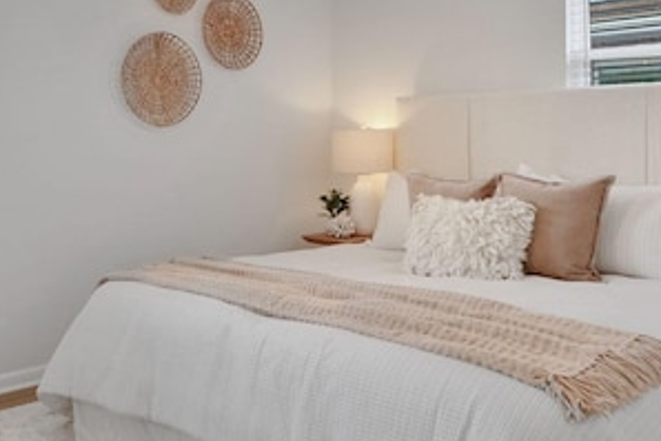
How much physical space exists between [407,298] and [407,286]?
0.24 metres

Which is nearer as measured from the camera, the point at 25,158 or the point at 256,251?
the point at 25,158

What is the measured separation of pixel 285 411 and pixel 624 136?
231cm

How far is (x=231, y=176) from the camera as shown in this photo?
4455mm

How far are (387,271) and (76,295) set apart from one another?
1659 mm

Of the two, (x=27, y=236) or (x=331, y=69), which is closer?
(x=27, y=236)

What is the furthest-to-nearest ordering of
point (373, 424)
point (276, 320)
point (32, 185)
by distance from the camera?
1. point (32, 185)
2. point (276, 320)
3. point (373, 424)

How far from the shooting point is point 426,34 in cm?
448

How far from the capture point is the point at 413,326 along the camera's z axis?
2202mm

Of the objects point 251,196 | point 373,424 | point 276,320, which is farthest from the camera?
point 251,196

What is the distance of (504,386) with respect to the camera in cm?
181

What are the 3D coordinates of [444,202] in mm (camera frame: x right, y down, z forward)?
(501, -87, 3317)

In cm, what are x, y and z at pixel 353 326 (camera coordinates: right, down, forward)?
(6, 30, 220)

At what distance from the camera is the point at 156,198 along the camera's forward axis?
13.4 feet

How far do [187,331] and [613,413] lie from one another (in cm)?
133

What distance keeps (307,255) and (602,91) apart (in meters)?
1.65

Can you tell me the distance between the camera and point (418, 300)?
99.7 inches

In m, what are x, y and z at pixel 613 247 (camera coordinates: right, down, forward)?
(1.16, 0.10, 3.15)

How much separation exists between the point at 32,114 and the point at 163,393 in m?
1.75

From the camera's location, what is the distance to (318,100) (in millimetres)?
4958

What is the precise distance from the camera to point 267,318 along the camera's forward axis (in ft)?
7.91

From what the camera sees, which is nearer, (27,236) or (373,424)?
(373,424)

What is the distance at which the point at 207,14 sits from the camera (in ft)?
13.8
